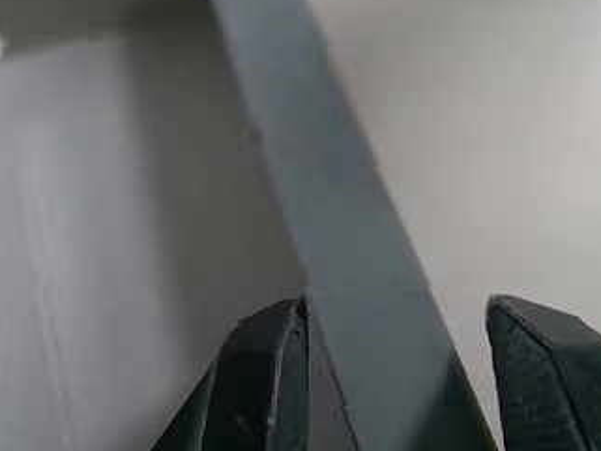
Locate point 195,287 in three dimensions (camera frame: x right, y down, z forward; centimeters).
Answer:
(-1.7, 1.0, 12.3)

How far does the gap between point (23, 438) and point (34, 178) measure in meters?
0.051

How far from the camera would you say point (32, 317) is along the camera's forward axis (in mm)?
123

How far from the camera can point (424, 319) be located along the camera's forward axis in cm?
9.5

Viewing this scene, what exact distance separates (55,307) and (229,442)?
0.066 metres

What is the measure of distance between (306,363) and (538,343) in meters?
0.030

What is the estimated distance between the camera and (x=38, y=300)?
0.409 ft

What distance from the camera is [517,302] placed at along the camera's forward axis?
97 millimetres

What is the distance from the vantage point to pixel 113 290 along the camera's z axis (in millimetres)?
124

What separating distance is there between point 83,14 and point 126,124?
2.5cm

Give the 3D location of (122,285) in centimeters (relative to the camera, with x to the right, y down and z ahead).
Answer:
(-2.9, 1.0, 12.5)

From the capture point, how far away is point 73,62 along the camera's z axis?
0.474 ft

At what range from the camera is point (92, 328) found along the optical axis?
4.78 inches

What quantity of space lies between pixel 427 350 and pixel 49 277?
0.068 meters

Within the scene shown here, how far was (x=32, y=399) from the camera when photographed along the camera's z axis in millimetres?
115

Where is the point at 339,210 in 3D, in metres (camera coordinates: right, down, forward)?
(0.006, -0.002, 0.104)

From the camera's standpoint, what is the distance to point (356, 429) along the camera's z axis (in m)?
0.086

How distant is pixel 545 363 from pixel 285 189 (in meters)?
0.045
